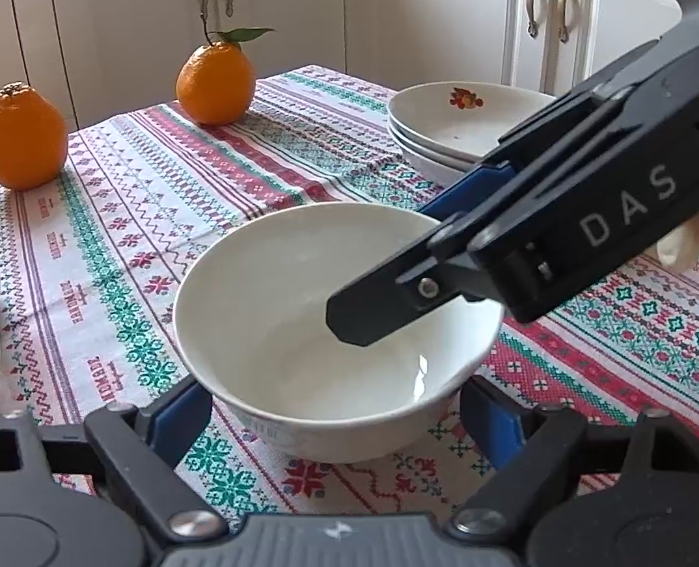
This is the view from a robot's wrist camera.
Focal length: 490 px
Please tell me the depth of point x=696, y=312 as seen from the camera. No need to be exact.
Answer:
About 22 centimetres
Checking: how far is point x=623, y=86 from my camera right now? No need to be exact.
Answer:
About 11 centimetres
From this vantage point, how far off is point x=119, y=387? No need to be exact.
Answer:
About 19 centimetres
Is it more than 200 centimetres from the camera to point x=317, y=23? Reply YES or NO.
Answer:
NO
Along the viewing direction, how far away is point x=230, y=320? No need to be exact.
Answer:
About 17 centimetres
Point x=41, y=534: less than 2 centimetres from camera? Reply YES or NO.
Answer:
NO
